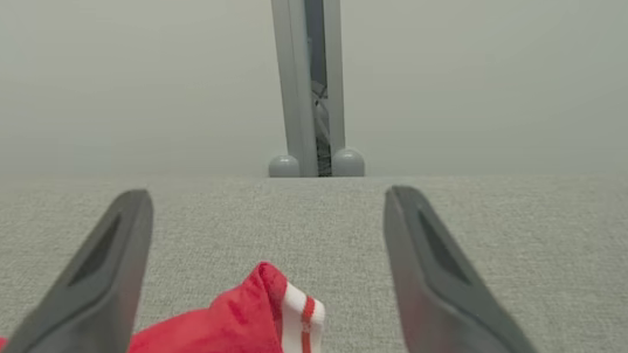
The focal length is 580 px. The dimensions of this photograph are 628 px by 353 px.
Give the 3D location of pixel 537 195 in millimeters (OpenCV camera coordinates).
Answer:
(135, 11, 364)

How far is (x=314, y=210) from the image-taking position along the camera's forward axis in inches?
14.00

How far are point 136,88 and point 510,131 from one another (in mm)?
435

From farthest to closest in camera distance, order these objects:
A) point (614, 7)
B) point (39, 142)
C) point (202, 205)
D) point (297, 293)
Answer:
1. point (39, 142)
2. point (614, 7)
3. point (202, 205)
4. point (297, 293)

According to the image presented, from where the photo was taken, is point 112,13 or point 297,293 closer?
point 297,293

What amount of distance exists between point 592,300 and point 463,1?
16.13 inches

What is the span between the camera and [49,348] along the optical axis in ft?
0.238

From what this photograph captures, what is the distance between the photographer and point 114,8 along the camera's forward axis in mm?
624

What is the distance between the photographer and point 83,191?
411 millimetres

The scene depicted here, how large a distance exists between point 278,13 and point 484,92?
0.243 m

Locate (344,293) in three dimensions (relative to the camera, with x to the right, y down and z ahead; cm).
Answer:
(1.4, 5.6, 27.9)

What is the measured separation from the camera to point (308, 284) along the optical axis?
286mm

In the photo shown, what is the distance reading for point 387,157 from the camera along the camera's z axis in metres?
0.697

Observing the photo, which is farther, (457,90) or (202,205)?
(457,90)

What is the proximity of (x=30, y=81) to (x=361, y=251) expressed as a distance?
0.535 meters

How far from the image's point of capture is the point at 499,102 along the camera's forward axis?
0.651 metres

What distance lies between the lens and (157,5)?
62.1cm

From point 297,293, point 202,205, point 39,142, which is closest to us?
point 297,293

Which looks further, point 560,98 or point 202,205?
point 560,98

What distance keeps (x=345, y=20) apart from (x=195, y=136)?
226mm

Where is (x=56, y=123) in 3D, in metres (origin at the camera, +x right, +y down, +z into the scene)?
(-0.323, -0.067, 0.691)

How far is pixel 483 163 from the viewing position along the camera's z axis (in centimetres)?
68.8

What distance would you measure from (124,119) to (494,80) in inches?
16.96
